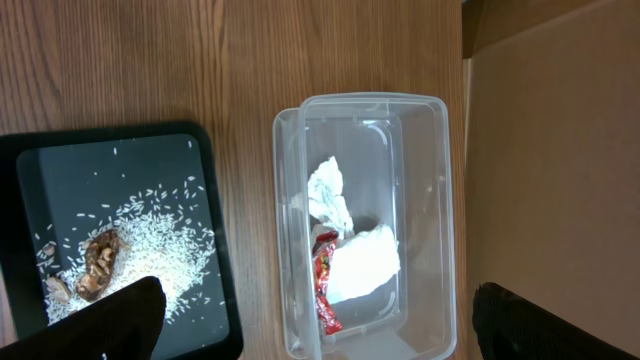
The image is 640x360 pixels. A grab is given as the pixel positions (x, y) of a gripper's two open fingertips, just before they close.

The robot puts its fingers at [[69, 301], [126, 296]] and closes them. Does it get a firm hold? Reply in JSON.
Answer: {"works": false, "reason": "slips"}

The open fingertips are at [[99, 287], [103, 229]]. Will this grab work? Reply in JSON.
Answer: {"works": false, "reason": "finger_hits_object"}

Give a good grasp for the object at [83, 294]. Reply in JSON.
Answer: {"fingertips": [[96, 308], [105, 230]]}

